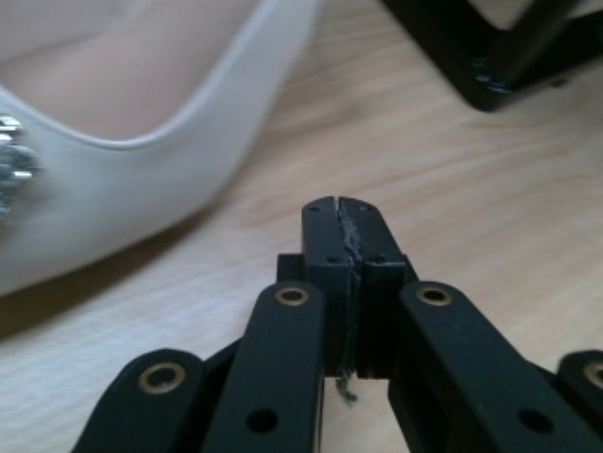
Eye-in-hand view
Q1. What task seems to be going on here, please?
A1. Possibly approaching or handling a shoe

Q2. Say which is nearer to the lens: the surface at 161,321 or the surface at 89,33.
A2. the surface at 161,321

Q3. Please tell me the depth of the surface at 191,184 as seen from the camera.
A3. 116 millimeters

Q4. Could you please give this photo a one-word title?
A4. Robotics

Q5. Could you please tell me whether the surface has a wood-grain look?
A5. Yes, it does.

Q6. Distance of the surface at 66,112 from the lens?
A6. 135 millimeters

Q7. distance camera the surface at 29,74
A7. 138 millimeters

